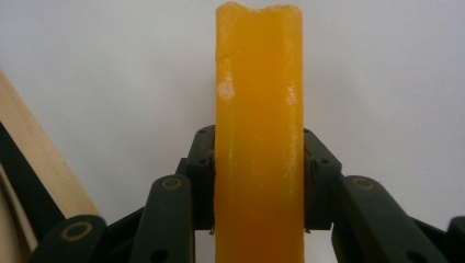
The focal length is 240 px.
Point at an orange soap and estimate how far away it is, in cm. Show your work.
Location: (259, 135)
Endpoints: (216, 132), (302, 132)
Apparent span = 302 - 216 = 86 px
True span: about 2.8 cm
Distance = focal length * true span / apparent span = 240 * 2.8 / 86 = 7.8 cm
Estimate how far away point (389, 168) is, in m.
0.155
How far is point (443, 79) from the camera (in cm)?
15.8
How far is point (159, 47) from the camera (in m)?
0.165
